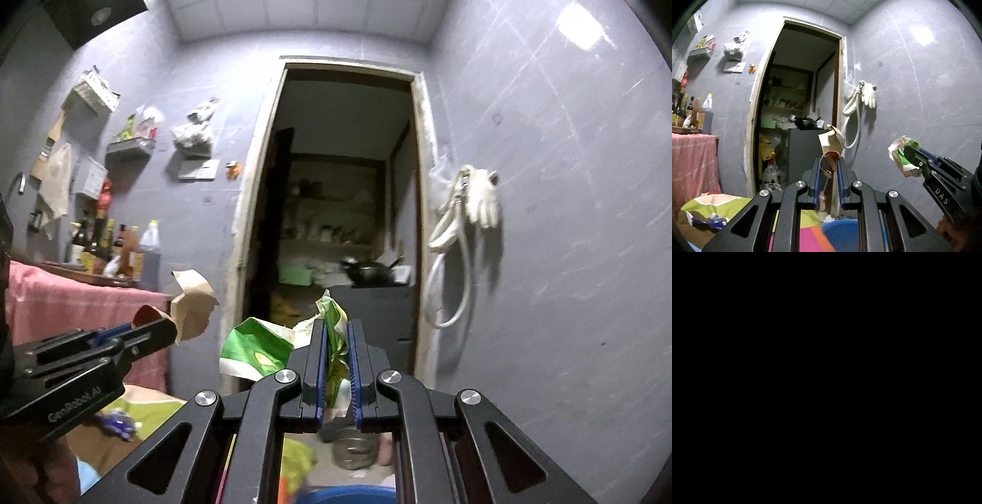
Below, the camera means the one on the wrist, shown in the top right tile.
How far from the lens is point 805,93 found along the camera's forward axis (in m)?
2.17

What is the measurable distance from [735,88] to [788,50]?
4.319ft

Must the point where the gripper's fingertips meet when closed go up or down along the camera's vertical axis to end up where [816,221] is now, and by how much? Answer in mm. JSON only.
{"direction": "down", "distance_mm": 254}

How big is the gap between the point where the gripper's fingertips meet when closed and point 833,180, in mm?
944

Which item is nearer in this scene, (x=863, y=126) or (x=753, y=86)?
(x=753, y=86)

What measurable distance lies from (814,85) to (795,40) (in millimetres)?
985

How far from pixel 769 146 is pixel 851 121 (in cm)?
125.1

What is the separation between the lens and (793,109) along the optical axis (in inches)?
80.98

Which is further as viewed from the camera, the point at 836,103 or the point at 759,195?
the point at 836,103

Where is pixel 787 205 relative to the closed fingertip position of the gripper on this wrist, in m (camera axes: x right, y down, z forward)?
(-0.023, 0.008, -0.075)

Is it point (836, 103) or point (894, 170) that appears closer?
point (894, 170)

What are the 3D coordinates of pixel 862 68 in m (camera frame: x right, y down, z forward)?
(0.320, -0.576, 0.963)

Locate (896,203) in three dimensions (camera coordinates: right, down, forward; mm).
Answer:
(42, 44, 54)

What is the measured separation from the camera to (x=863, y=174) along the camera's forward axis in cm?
86.4

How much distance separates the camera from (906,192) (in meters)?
0.51

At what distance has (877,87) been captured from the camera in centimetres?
80.6

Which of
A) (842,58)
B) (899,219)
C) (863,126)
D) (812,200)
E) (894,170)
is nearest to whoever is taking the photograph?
(899,219)

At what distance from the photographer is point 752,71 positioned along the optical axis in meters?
0.65

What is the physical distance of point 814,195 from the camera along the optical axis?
0.07 metres

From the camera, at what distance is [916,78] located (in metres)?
0.51

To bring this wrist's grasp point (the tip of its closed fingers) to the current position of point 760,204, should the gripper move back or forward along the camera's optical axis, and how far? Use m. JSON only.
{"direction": "back", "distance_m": 0.078}

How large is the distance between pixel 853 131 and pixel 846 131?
0.179 feet

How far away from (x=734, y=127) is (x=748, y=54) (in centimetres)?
57.2

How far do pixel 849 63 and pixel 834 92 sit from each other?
34.7 cm

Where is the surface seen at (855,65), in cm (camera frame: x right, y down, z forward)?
(27.9, -65.4, 105.6)

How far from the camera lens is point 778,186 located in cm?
138.0

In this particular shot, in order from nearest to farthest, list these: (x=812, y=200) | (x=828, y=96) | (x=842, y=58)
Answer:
(x=812, y=200) → (x=842, y=58) → (x=828, y=96)
